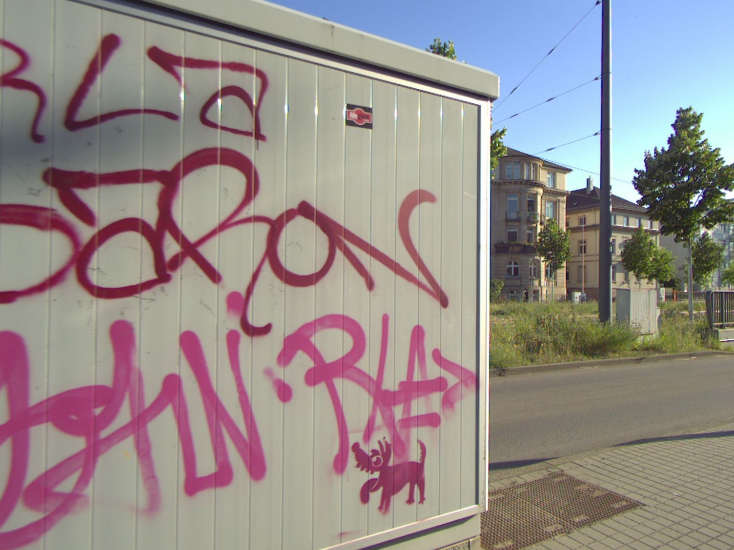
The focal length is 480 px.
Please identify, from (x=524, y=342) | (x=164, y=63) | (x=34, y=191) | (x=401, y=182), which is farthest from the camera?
(x=524, y=342)

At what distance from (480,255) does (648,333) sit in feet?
39.3

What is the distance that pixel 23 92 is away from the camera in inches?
41.4

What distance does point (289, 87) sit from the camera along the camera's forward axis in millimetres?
1341

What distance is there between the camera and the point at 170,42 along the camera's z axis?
1246mm

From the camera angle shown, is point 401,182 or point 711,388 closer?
point 401,182

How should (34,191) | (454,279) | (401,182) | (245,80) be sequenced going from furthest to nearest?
(454,279) → (401,182) → (245,80) → (34,191)

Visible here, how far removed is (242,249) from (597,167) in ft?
46.2

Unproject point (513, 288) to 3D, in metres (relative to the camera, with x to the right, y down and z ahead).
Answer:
(16.72, 1.46, 54.13)

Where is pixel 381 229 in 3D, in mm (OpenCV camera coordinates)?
(50, -146, 1594)

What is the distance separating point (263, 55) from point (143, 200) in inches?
18.9

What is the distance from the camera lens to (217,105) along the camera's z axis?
1.36 metres

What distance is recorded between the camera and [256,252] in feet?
4.38

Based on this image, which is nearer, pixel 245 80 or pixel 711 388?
pixel 245 80

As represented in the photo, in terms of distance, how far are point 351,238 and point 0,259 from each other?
94cm

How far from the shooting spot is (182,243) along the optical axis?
132 cm

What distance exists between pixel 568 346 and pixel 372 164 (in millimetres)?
9458

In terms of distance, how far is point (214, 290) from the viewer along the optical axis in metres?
1.43

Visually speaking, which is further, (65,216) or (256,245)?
(256,245)

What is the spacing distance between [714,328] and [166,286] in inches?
586

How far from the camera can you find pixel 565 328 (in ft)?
34.9

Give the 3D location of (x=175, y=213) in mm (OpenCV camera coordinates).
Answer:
(-521, -161, 1342)

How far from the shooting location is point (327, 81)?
4.81 ft
